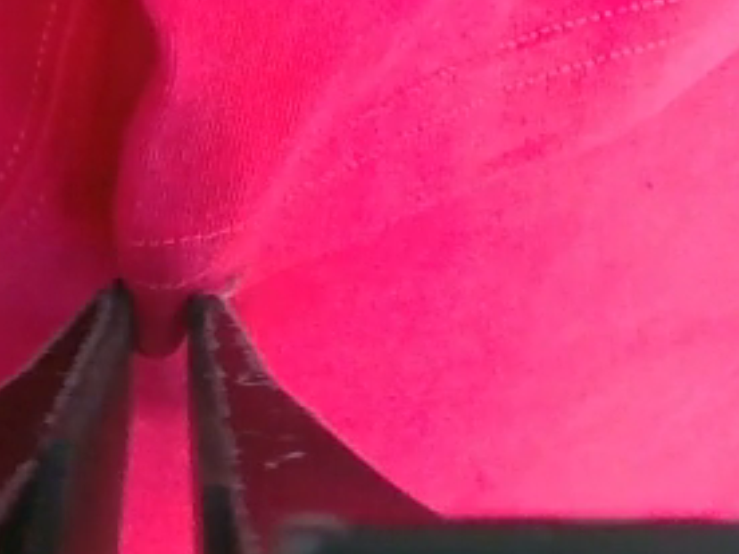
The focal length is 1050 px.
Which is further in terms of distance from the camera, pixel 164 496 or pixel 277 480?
pixel 164 496

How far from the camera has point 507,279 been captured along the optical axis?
0.661 ft

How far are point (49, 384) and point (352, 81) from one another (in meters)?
0.061

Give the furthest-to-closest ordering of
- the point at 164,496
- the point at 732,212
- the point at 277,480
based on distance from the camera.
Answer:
the point at 732,212, the point at 164,496, the point at 277,480

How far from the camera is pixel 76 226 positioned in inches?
5.49

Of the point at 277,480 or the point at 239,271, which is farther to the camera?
the point at 239,271

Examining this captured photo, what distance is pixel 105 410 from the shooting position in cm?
11.7

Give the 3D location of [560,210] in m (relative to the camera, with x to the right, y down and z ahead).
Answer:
(0.035, -0.013, 0.201)

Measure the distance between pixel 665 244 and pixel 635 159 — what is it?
2.5cm

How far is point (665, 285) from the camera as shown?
23.0cm

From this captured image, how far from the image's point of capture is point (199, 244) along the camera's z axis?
0.140m

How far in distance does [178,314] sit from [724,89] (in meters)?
0.122

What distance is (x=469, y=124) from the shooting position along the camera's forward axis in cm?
16.9

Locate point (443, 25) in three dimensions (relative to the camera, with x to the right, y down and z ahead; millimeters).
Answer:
(10, -36, 151)

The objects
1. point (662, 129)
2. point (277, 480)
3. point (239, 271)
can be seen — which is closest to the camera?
point (277, 480)

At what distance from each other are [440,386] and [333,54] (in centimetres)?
8.7

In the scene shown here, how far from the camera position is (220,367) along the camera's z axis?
0.365 feet

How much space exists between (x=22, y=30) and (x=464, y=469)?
0.132m

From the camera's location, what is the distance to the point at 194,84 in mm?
127

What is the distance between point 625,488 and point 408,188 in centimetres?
11.7

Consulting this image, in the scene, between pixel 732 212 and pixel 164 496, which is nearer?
pixel 164 496

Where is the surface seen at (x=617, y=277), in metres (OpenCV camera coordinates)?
(0.048, 0.000, 0.220)

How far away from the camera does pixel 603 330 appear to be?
0.738ft
